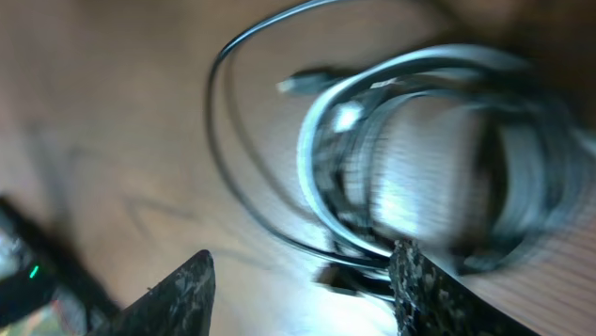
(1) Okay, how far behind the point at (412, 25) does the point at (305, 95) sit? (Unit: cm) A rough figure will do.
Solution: 4 cm
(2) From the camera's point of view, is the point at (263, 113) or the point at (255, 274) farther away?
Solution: the point at (255, 274)
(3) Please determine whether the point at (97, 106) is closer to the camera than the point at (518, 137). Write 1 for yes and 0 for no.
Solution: 0
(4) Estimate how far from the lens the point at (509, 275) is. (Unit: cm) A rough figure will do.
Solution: 14 cm
